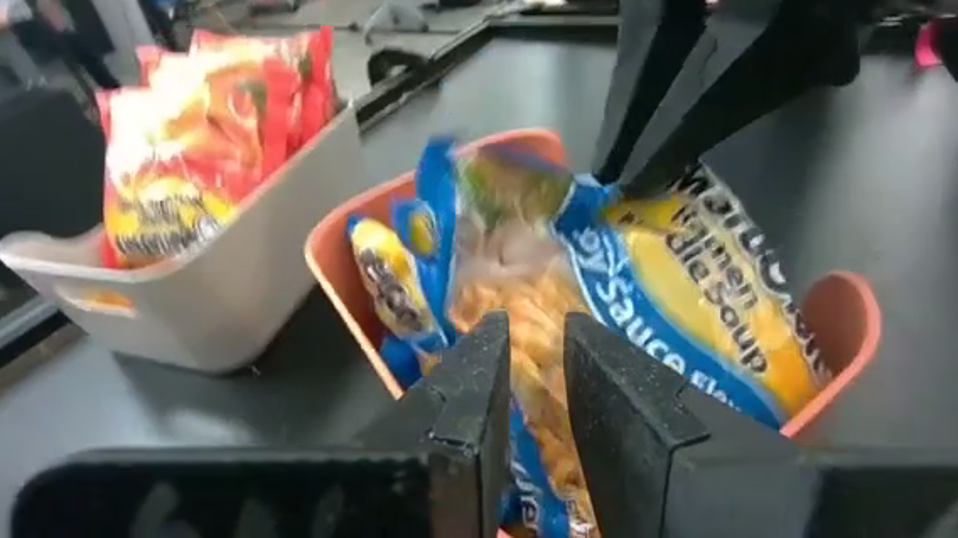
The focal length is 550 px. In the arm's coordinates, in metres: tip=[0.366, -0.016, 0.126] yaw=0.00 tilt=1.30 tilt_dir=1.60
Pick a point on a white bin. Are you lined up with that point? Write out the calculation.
White bin: at (215, 301)
Spot straight below the gripper: (554, 492)
Error right in the picture ~ -0.163 m
Error up in the picture ~ 0.131 m
Picture right, in the arm's axes = (cos(yaw), sin(yaw)) = (cos(0.00), sin(0.00)) = (1.000, 0.000)
Picture up, in the arm's axes = (-sin(yaw), cos(yaw)) = (0.000, 1.000)
Move = error right * picture right + error up * picture up = -0.163 * (1.000, 0.000) + 0.131 * (0.000, 1.000) = (-0.163, 0.131) m
Goal = tip + move = (0.366, -0.016) + (-0.163, 0.131) = (0.203, 0.115) m
Distance to move = sqrt((-0.163)**2 + 0.131**2) = 0.209 m
Lined up (within 0.02 m)? 0.209 >= 0.02, so no
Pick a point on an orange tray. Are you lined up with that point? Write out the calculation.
Orange tray: at (840, 304)
Spot straight below the gripper: (554, 492)
Error right in the picture ~ 0.101 m
Error up in the picture ~ 0.056 m
Picture right, in the arm's axes = (cos(yaw), sin(yaw)) = (cos(0.00), sin(0.00)) = (1.000, 0.000)
Picture up, in the arm's axes = (-sin(yaw), cos(yaw)) = (0.000, 1.000)
Move = error right * picture right + error up * picture up = 0.101 * (1.000, 0.000) + 0.056 * (0.000, 1.000) = (0.101, 0.056) m
Goal = tip + move = (0.366, -0.016) + (0.101, 0.056) = (0.467, 0.040) m
Distance to move = sqrt(0.101**2 + 0.056**2) = 0.115 m
Lined up (within 0.02 m)? 0.115 >= 0.02, so no
